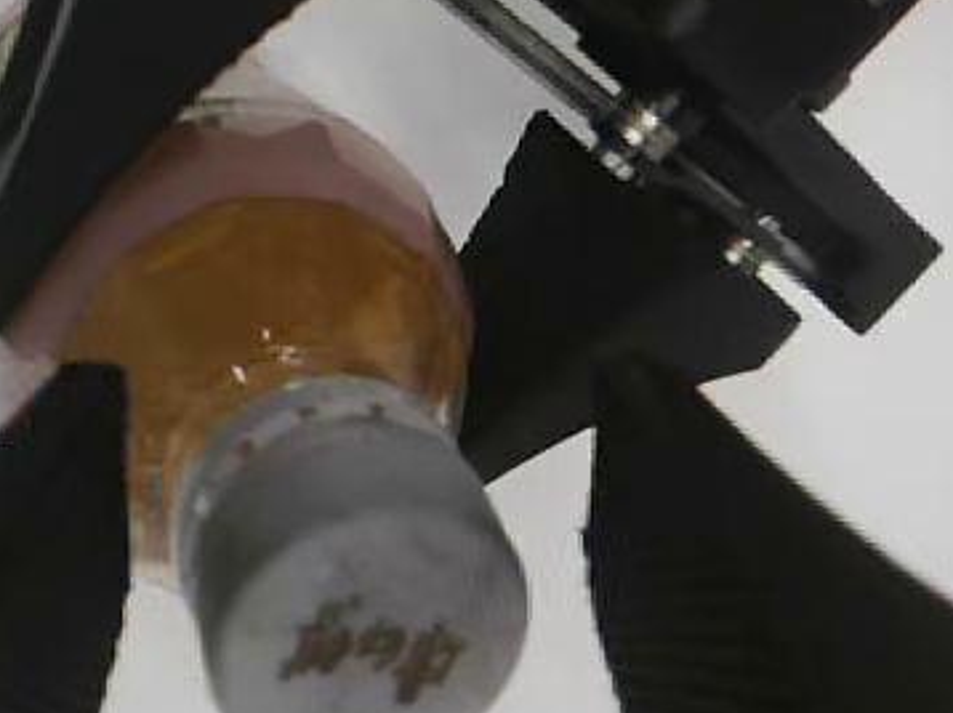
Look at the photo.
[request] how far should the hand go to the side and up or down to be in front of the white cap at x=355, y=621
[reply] left: 1 mm, down: 9 mm
